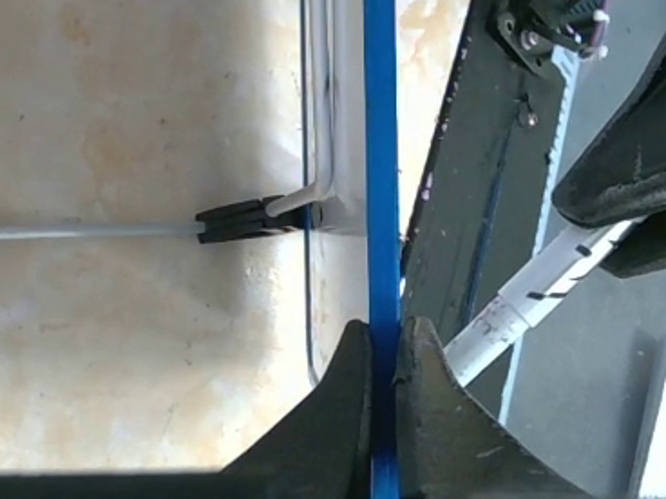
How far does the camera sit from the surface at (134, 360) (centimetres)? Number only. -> 31.0
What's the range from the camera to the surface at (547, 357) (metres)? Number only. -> 0.533
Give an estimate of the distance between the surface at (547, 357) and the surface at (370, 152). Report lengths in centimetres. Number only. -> 43.1
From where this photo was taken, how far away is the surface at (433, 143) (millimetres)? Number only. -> 456
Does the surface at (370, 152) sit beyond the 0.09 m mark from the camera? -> Yes
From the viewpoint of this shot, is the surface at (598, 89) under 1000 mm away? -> Yes
